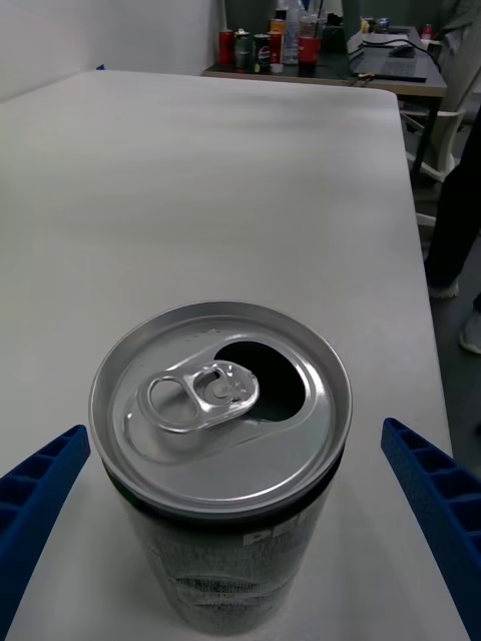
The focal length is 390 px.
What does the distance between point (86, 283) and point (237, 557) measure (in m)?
0.239

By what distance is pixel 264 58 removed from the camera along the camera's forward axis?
135.0cm

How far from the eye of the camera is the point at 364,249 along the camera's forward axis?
30.7 centimetres

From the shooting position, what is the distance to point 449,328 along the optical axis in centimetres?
138.1

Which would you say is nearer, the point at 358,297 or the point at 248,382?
the point at 248,382

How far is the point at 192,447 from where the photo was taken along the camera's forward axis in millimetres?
72

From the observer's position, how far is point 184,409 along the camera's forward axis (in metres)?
0.077

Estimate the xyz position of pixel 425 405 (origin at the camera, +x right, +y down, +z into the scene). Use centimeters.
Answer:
(9.5, 4.2, 20.0)

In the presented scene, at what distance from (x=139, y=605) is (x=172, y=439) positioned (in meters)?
0.103

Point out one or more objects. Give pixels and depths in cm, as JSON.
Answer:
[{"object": "aluminum can", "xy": [220, 401], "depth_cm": 7.8}]

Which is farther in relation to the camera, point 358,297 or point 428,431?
point 358,297

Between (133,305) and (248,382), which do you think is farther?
(133,305)

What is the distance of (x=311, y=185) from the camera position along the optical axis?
39.3 cm

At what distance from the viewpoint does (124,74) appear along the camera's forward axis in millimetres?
764

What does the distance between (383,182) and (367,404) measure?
285mm

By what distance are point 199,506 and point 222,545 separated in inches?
0.43

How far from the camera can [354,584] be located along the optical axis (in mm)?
141

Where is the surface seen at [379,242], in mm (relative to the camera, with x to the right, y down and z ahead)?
(113, -64, 315)
